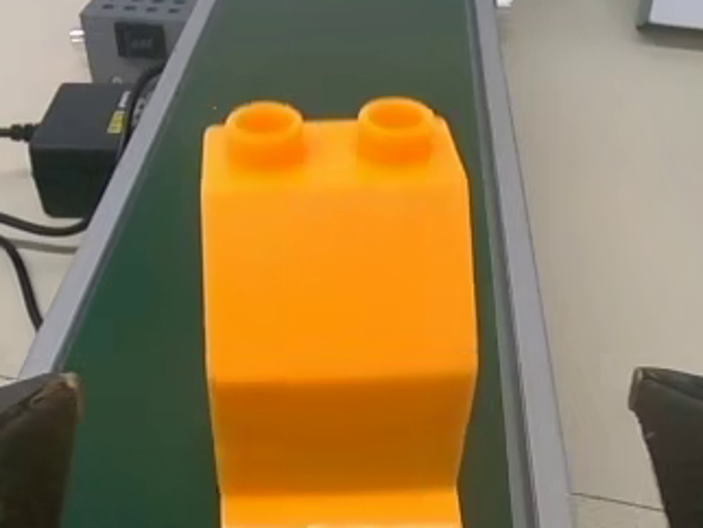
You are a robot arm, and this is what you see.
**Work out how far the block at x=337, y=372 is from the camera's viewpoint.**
Maybe 10.1 cm.

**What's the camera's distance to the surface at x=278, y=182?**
10.1 cm from the camera.

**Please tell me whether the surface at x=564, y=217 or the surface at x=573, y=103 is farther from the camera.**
The surface at x=573, y=103, by depth.

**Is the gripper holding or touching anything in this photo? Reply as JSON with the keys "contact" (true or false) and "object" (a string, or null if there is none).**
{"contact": false, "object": null}

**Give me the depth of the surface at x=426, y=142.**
10.1 cm, roughly.

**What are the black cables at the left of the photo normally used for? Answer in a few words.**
Carrying electrical power or signals

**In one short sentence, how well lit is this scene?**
The scene is brightly and fairly evenly lit.

